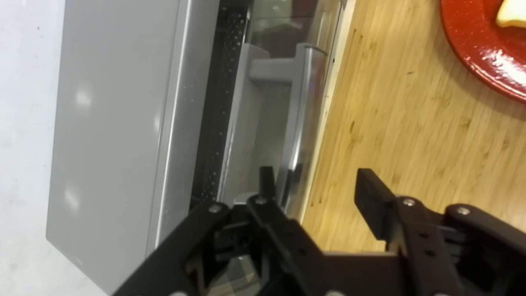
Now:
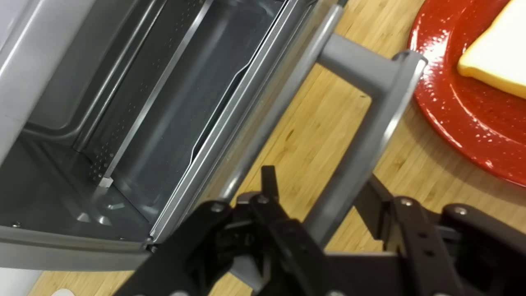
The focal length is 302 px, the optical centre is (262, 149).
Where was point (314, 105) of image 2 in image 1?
[366, 93]
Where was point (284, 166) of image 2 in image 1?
[357, 156]
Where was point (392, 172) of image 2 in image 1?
[462, 133]
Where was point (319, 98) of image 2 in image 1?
[369, 86]
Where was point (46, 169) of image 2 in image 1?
hidden
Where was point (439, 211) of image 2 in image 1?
[517, 155]
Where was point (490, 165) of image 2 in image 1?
out of view
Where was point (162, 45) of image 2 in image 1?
[217, 90]
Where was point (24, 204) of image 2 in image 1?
hidden
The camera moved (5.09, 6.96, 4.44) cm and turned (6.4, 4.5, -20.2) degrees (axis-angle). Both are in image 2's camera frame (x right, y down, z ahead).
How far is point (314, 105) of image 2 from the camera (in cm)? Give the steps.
Same point in image 1: (366, 93)
Lens distortion: small
Without the rotation = (366, 93) rotated by (-6.4, -4.5, 20.2) degrees = (346, 161)
Parallax in y = 161 − 105 = 56 px
Pixels from centre = 161 − 149 = 12 px
Depth = (focal length × move down − pixels from centre × move ahead) ÷ parallax = (302 × 6.96 − 12 × 4.44) ÷ 56 = (2101.92 − 53.28) ÷ 56 = 2048.64 ÷ 56 = 36.6 cm
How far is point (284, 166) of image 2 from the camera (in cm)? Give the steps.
Same point in image 1: (357, 156)
Lens distortion: small
Without the rotation = (357, 156) rotated by (-6.4, -4.5, 20.2) degrees = (319, 217)
Parallax in y = 217 − 166 = 51 px
Pixels from centre = 217 − 149 = 68 px
Depth = (focal length × move down − pixels from centre × move ahead) ÷ parallax = (302 × 6.96 − 68 × 4.44) ÷ 51 = (2101.92 − 301.92) ÷ 51 = 1800 ÷ 51 = 35.3 cm
